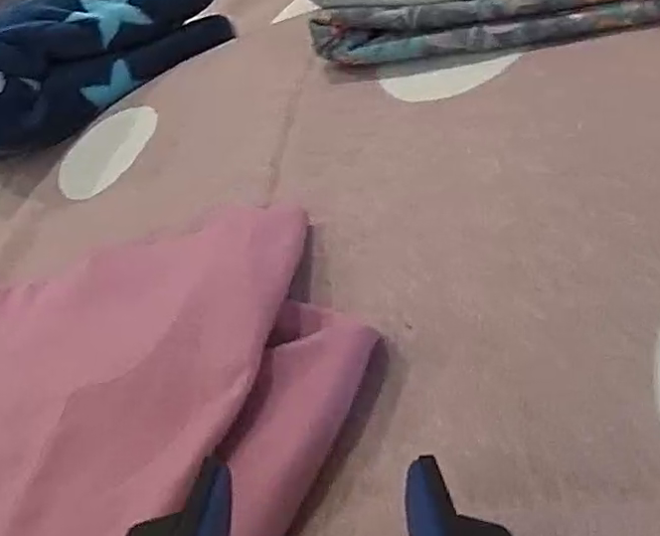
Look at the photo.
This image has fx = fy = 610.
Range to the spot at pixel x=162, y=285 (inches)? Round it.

~9 in

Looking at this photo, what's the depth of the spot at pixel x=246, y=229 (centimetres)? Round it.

~22 cm

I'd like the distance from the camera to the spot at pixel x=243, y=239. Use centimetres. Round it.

~21 cm

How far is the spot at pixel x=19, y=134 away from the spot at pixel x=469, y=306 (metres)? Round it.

~0.32 m

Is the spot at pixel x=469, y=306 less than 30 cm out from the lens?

yes

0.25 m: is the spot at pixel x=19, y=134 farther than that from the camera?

yes

